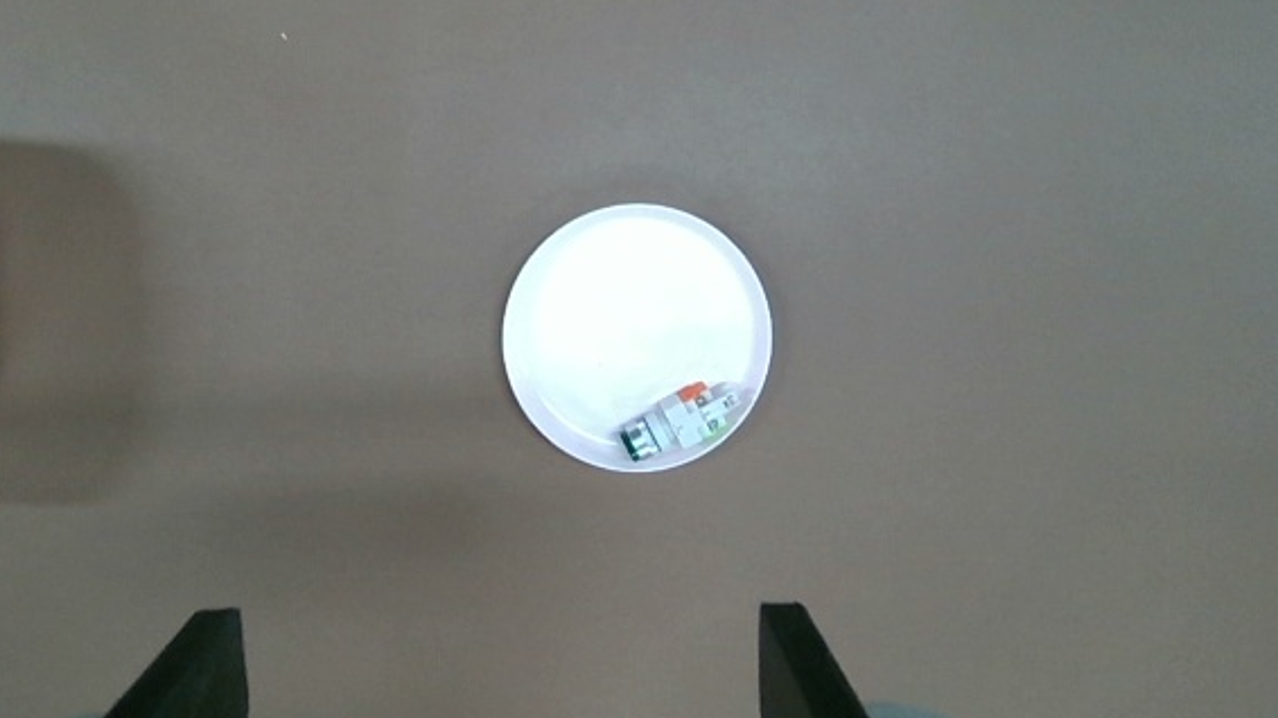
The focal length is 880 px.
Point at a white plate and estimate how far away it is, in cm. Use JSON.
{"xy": [637, 301], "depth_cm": 61.2}
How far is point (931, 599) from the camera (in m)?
0.63
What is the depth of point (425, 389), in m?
0.62
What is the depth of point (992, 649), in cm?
62.9
